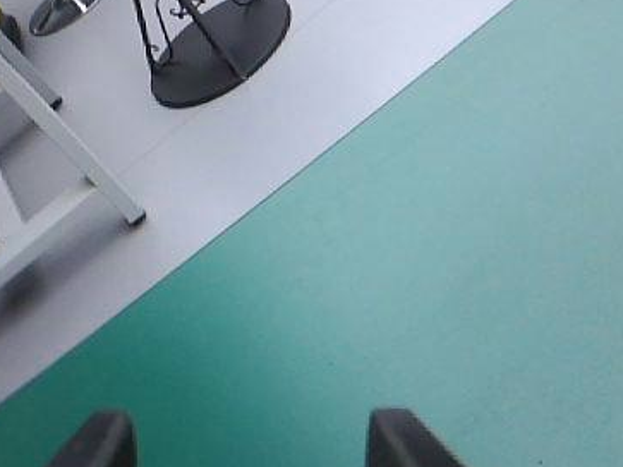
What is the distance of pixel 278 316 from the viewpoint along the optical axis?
61.5 centimetres

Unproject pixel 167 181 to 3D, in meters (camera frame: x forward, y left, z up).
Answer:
(3.022, 0.518, 0.189)

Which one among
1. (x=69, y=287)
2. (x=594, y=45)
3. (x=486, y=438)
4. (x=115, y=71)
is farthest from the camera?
(x=115, y=71)

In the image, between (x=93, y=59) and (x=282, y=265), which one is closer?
(x=282, y=265)

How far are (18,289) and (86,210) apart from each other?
409mm

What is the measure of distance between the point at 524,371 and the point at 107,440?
415 mm

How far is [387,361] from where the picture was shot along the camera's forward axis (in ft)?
1.77

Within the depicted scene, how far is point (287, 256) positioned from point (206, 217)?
2.12 m

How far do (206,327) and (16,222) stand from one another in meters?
2.67

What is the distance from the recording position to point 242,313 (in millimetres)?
637

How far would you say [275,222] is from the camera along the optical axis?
0.69 meters

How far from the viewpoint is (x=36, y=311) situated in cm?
286.9

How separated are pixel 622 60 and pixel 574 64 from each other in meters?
0.03

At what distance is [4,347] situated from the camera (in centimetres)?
281.5

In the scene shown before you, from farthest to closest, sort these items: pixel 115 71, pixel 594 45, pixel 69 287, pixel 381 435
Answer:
pixel 115 71
pixel 69 287
pixel 594 45
pixel 381 435

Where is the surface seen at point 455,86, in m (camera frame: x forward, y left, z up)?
(0.693, -0.114, 0.117)

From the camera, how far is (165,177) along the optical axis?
3047 millimetres

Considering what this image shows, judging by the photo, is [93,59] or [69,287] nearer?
[69,287]

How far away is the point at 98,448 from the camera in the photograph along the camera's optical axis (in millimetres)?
100

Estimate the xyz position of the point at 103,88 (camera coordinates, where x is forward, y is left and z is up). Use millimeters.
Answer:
(3839, 949, 665)

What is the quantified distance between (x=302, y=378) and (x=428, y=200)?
0.16m

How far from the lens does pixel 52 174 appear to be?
11.198ft

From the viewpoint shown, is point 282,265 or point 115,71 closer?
point 282,265
